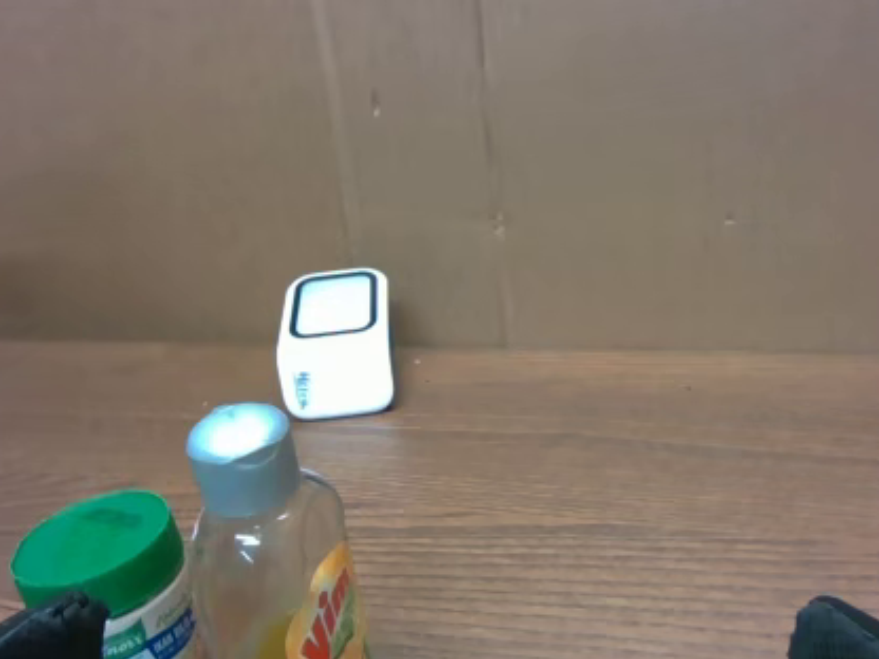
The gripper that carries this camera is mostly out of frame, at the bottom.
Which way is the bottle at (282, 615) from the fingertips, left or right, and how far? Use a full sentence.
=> Seen from the wrist camera, the bottle at (282, 615) is offset from the fingertips by 2.3 inches left.
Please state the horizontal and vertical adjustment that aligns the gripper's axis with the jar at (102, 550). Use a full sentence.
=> Aligning the claw with the jar at (102, 550) in the gripper's frame takes 6.1 inches left and 4.6 inches down.
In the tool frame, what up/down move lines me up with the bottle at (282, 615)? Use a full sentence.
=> The TCP, moving up or down in the gripper's own frame to center on the bottle at (282, 615), needs to go 3.4 inches down.
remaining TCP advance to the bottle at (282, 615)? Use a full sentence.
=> The forward distance from the fingertips along the approach axis to the bottle at (282, 615) is 3.7 inches.
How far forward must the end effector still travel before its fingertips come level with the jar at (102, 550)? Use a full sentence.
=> Along the gripper's pointing direction, the jar at (102, 550) lies ahead of the fingertips by 6.3 inches.
